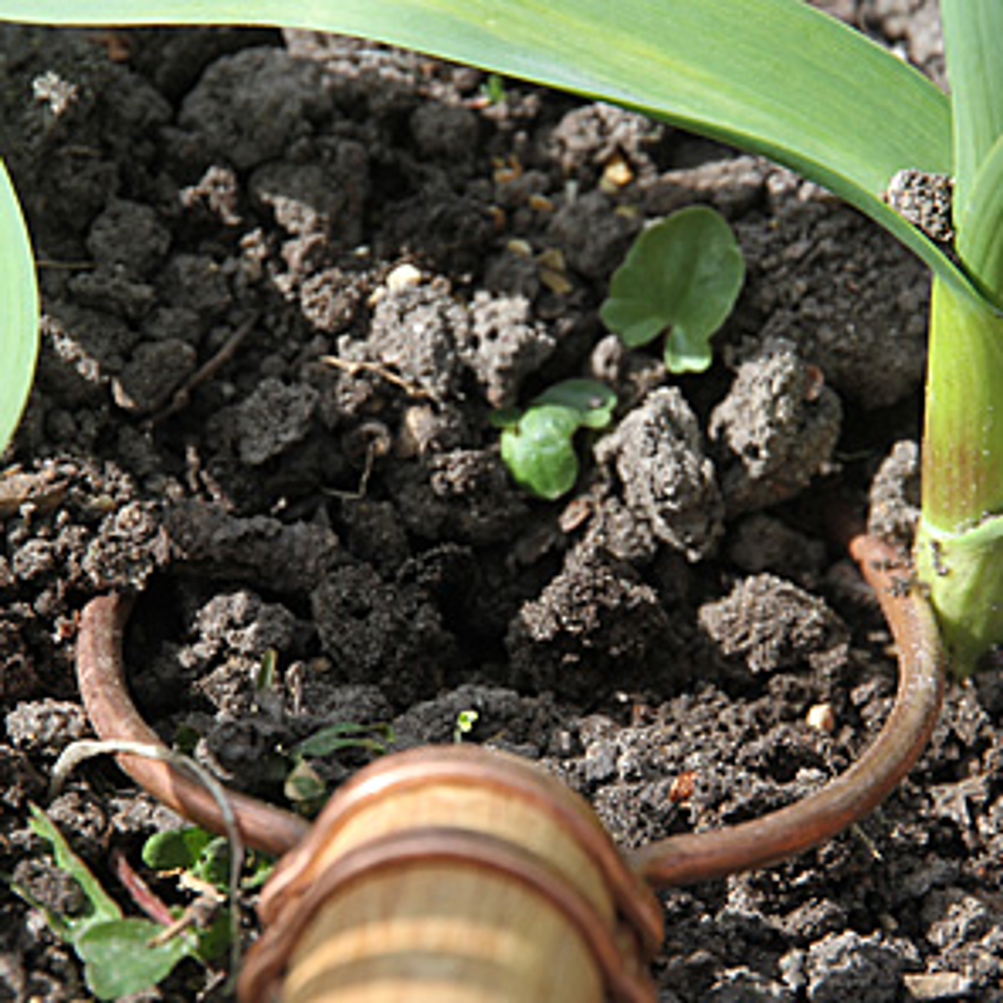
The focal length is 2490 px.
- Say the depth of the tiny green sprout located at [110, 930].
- I'd say 30.6 cm.
